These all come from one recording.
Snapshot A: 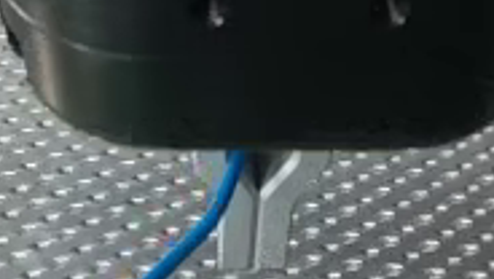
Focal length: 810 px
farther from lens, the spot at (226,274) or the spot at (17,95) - the spot at (17,95)
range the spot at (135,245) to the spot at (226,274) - 47 millimeters
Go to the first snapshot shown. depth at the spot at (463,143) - 491 millimeters
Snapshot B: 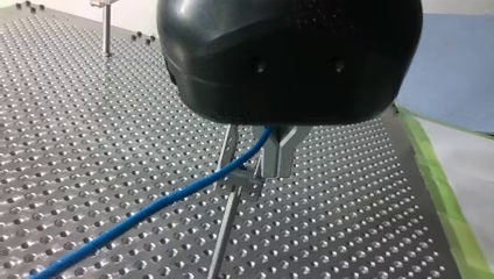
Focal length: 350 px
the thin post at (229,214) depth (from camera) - 247 millimeters
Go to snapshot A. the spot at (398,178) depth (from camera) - 456 millimeters
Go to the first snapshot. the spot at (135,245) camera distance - 388 millimeters
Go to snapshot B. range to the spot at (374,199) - 451 millimeters
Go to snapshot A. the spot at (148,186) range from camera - 425 millimeters
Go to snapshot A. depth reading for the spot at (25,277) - 364 millimeters
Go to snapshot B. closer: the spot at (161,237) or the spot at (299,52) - the spot at (299,52)
